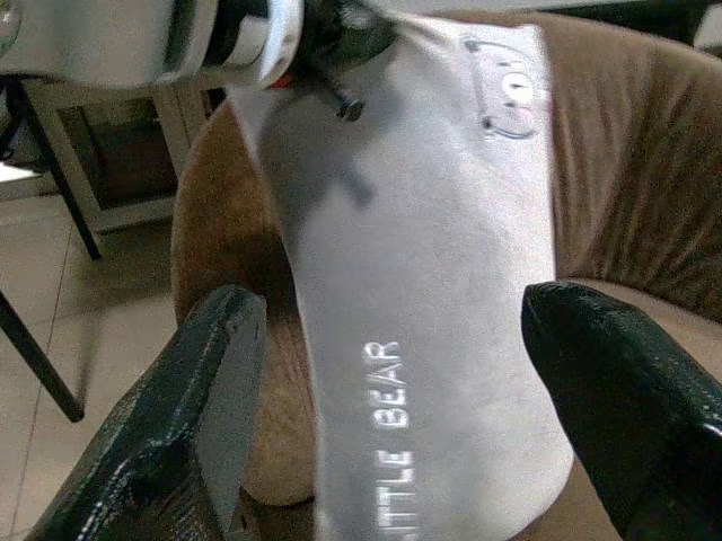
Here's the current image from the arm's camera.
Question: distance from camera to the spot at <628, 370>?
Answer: 6.8 centimeters.

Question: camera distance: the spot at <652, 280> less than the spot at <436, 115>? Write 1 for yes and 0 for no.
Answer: 0

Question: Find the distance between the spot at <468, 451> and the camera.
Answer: 32.7 centimeters.

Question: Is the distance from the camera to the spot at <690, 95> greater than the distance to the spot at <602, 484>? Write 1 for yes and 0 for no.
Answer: 1

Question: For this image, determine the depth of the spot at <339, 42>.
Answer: 26.8 centimeters.

